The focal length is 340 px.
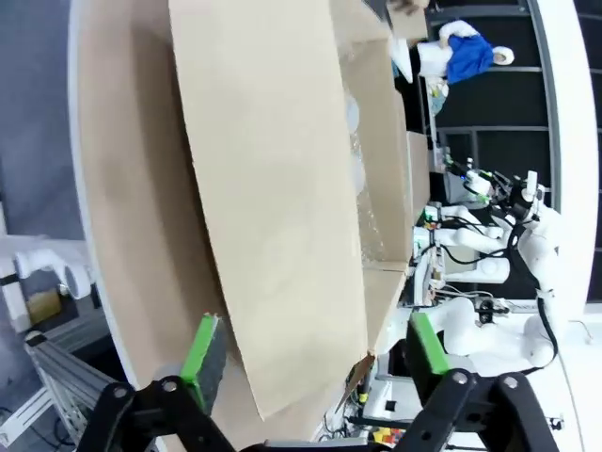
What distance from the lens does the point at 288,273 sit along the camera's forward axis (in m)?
0.24

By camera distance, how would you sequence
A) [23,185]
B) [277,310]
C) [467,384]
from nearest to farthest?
[467,384], [277,310], [23,185]

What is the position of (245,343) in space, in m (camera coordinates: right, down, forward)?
(-0.038, 0.076, 0.222)

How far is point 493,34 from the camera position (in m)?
3.58

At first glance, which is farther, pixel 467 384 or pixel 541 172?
pixel 541 172

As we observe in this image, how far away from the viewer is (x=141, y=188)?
0.672ft

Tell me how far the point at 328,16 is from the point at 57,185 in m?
0.91

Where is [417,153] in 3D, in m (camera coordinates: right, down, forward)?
(0.847, -0.568, 2.338)

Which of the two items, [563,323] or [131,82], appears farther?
[563,323]

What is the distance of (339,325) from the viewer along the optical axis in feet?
0.92

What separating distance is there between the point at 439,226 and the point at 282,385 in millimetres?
2377

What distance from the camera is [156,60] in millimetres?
206

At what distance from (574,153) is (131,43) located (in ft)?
16.41

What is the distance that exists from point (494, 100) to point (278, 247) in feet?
15.97

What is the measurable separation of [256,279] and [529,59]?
5068mm

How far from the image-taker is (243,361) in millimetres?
224

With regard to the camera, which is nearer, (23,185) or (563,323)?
(23,185)

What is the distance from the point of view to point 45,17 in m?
0.64

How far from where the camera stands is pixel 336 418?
911mm

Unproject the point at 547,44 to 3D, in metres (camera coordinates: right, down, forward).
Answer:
(3.241, -2.441, 3.125)

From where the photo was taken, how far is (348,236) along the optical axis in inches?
10.76

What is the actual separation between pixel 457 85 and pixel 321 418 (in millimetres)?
4793

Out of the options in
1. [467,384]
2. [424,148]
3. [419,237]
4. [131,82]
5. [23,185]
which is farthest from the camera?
[424,148]
